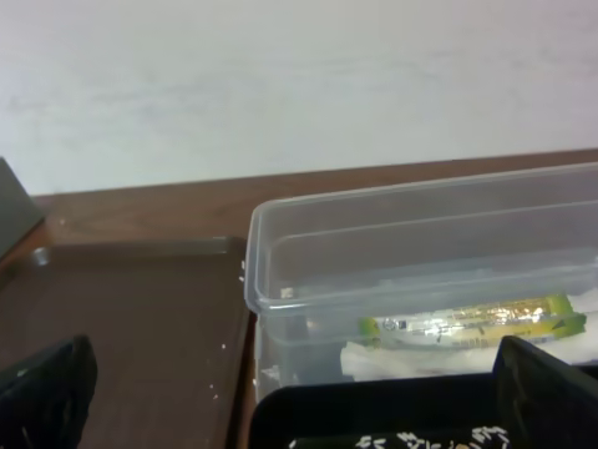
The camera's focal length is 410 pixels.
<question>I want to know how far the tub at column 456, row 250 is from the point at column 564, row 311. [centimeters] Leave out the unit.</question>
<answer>11.8</answer>
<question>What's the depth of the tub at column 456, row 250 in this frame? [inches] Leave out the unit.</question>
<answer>14.4</answer>
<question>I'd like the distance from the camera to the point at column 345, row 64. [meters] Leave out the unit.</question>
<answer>0.535</answer>
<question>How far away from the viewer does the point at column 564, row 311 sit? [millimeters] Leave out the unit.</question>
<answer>253</answer>
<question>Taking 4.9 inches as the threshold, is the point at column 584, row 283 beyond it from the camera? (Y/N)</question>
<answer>Y.</answer>
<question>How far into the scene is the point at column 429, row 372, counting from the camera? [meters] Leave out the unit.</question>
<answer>0.263</answer>
